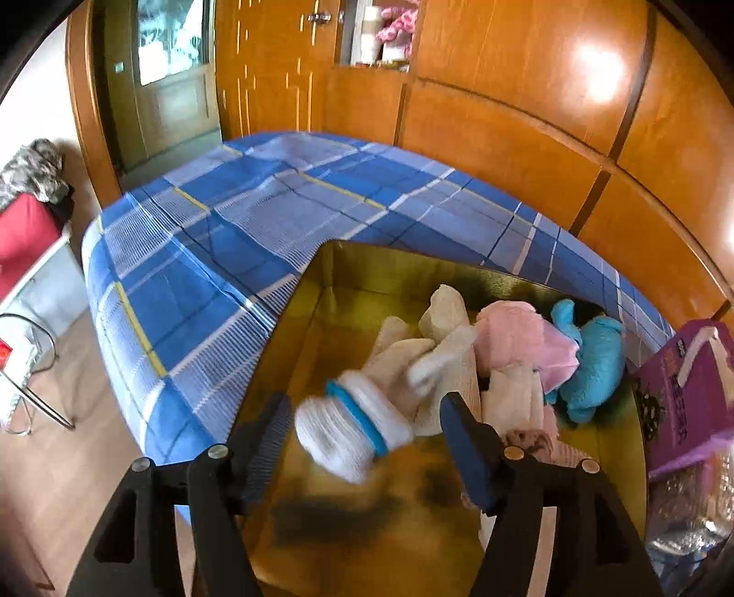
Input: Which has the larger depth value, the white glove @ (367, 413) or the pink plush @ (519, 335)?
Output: pink plush
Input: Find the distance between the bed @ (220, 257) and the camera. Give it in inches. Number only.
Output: 10.3
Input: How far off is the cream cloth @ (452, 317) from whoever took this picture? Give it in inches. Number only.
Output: 7.3
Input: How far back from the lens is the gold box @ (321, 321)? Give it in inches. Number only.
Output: 9.0
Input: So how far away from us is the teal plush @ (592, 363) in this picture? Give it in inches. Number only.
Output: 6.4
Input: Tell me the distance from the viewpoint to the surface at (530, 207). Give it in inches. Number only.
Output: 15.7
